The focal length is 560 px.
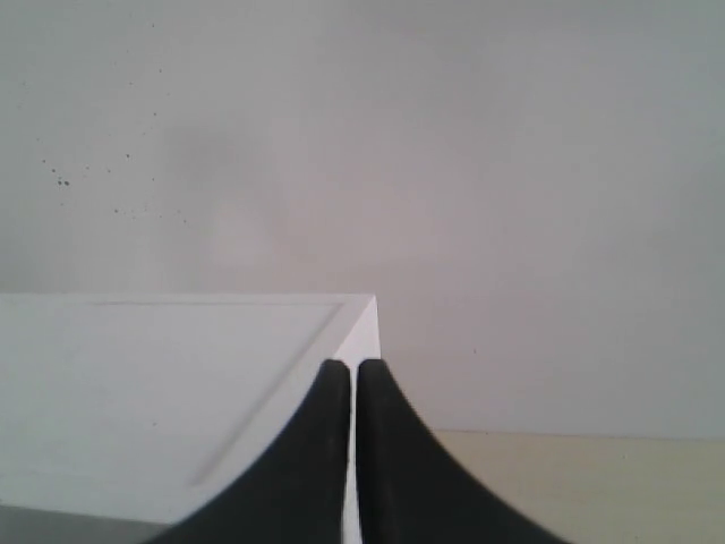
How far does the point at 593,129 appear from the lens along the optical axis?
21.39 inches

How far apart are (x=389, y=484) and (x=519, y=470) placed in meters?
0.546

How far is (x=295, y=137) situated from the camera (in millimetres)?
614

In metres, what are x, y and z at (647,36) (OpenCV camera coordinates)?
(0.262, -0.193, 0.515)

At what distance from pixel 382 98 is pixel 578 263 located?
26.4 cm

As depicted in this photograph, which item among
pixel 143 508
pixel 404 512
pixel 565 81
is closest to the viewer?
pixel 404 512

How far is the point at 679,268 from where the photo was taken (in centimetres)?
55.3

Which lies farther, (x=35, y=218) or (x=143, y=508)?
(x=35, y=218)

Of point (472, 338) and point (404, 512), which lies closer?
point (404, 512)

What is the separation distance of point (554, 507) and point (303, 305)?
0.294 m

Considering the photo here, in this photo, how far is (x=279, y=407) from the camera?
277mm

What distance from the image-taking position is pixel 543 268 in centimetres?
58.3

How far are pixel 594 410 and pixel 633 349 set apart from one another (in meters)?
0.080

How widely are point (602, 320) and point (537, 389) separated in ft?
0.337

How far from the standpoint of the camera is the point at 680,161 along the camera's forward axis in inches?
20.95

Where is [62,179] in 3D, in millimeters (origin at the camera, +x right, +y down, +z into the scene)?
(-368, -84, 695)

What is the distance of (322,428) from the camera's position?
0.284 feet

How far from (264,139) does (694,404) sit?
53.2 centimetres

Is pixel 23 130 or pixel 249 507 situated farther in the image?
pixel 23 130

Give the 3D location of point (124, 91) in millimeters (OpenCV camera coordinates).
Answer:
(-273, -180, 649)

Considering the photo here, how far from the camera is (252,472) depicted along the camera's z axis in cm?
7.5

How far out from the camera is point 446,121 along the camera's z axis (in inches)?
22.54

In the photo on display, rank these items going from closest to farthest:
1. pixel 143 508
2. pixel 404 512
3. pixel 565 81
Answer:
pixel 404 512 → pixel 143 508 → pixel 565 81
